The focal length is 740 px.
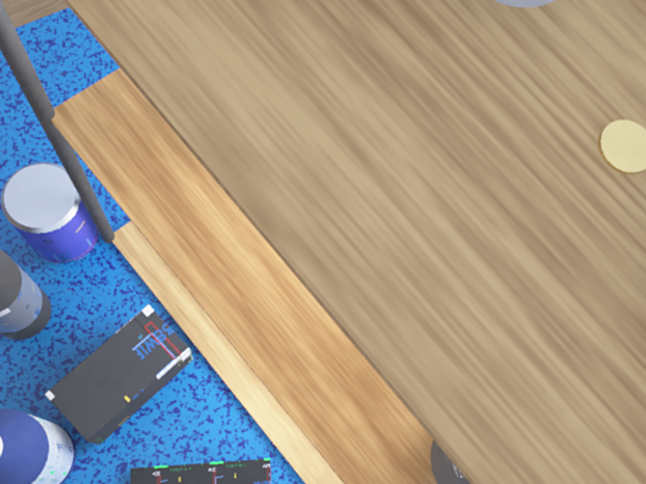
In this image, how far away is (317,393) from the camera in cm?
51.4

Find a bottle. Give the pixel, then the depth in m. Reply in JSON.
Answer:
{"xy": [14, 454], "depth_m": 0.603}

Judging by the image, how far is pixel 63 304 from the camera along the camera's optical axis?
0.804 metres

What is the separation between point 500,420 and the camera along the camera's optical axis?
0.234 m

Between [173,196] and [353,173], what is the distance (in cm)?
31.6

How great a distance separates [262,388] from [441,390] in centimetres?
57.7

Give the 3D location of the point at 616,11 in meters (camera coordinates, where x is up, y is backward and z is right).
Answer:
(0.091, -0.290, 0.116)

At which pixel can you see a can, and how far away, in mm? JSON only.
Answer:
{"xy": [49, 212], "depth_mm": 721}

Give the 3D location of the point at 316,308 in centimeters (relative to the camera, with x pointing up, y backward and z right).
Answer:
(-4.8, -53.3, -0.5)

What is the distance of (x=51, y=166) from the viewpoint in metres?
0.735

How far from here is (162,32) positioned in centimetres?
26.5

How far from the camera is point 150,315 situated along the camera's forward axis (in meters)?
0.740

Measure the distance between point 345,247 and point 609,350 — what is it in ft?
0.310

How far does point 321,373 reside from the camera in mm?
519

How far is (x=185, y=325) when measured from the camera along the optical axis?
805 millimetres

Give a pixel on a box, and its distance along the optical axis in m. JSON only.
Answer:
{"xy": [120, 376], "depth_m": 0.719}
